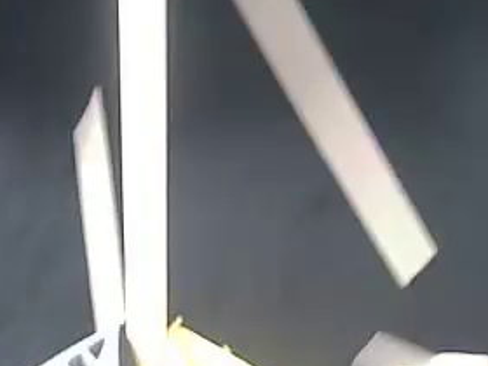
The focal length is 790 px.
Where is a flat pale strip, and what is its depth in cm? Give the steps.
Position in the image: (328, 101)
Edges: (299, 117), (348, 90)
Size in pixels = √((348 − 299)² + (117 − 90)²) = 56 px
Physical size ≈ 3.2 cm
Depth = focal length × physical size ÷ size in pixels = 790 × 3.2 ÷ 56 = 45.1 cm
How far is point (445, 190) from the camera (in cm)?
40.7
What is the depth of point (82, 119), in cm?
42.2
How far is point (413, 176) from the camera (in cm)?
41.1
